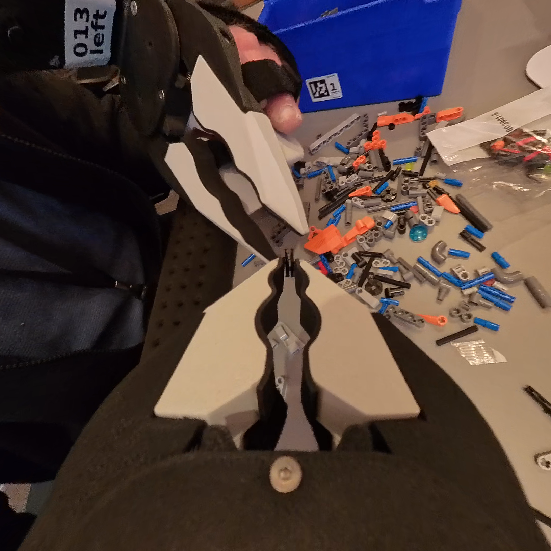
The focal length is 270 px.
Pixel (x=2, y=465) is how far from the camera? No need to be exact. -> 11 in
Pixel (x=92, y=264) is how far from the camera? No need to be exact. -> 13 in
Pixel (x=157, y=370) is how far from the camera? No need to be exact. -> 3 in
Pixel (x=42, y=110) is how far from the camera? No need to be exact. -> 13 in
Pixel (x=439, y=310) is how far from the camera? No need to be exact. -> 8 in
